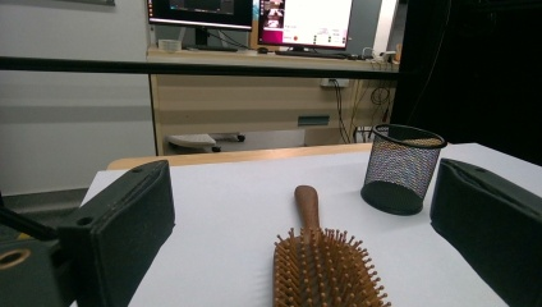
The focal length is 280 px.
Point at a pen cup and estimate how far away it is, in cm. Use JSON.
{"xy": [405, 151], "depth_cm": 33.0}
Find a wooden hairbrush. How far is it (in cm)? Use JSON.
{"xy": [324, 274], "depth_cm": 21.7}
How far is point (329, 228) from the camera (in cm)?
32.5
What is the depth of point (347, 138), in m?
1.826
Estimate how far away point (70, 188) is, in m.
1.373
